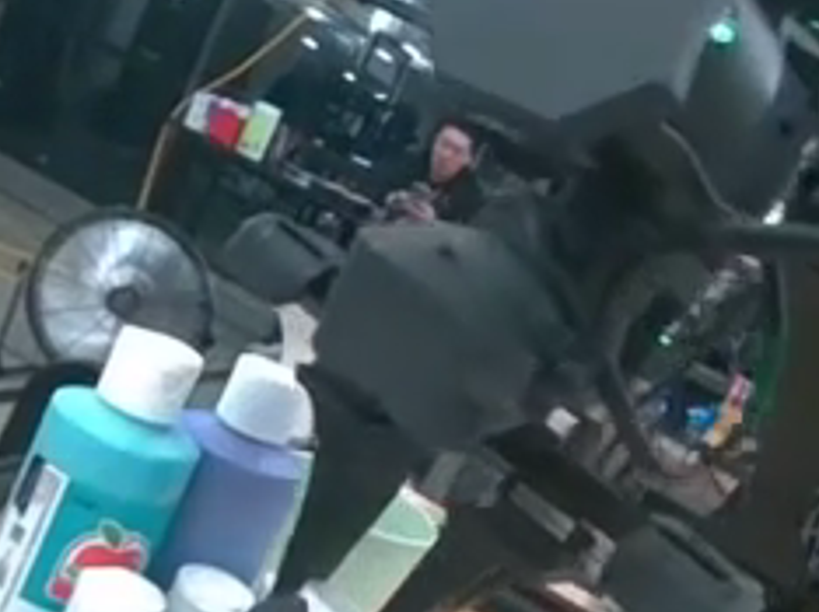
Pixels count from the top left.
Q: For the cap @ (x=148, y=379) to come early in a sideways sweep across the picture, which side should the sweep start on, left or right?
A: left
Q: With columns numbered from the right edge, is the column shift that would bring the bottle @ (x=110, y=466) to the centre positive or negative?
A: negative
